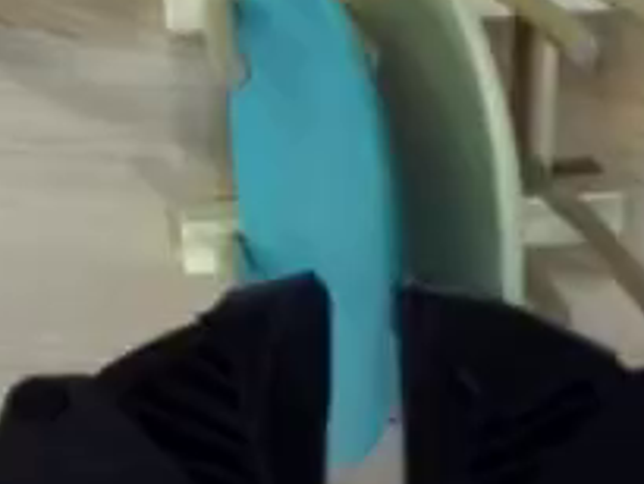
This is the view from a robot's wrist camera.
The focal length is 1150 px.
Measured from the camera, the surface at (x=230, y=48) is 27 cm away.
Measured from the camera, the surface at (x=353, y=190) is 22 cm away.
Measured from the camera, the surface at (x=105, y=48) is 30 cm away.
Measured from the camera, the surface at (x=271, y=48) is 25 cm away.
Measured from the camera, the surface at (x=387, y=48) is 25 cm away.
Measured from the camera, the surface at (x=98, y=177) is 32 cm away.
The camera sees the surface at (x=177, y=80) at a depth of 31 cm.
